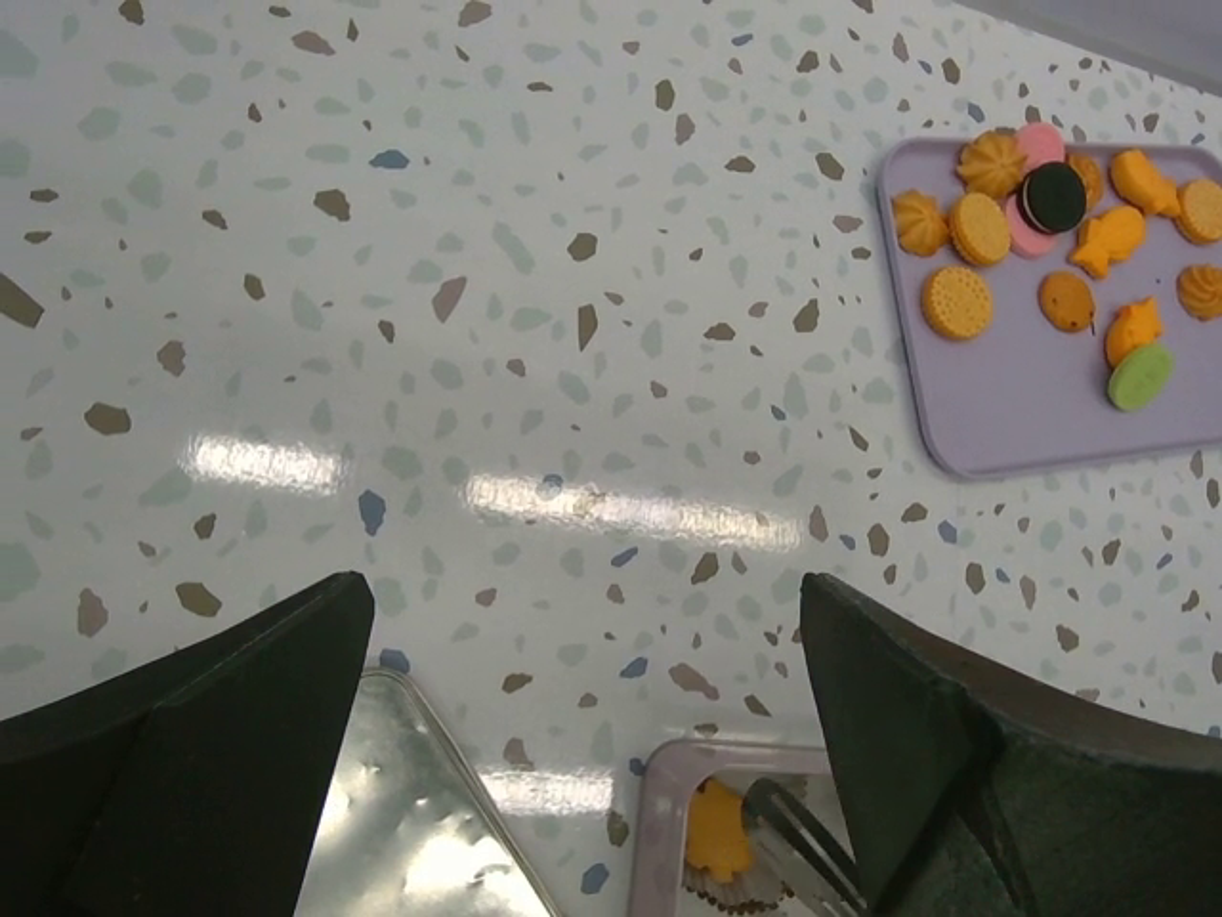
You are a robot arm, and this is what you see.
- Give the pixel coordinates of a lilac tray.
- (x=995, y=440)
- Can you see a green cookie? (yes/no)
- yes
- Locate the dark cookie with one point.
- (x=1053, y=191)
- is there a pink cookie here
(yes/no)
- yes
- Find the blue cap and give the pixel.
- I don't see the blue cap anywhere in the frame.
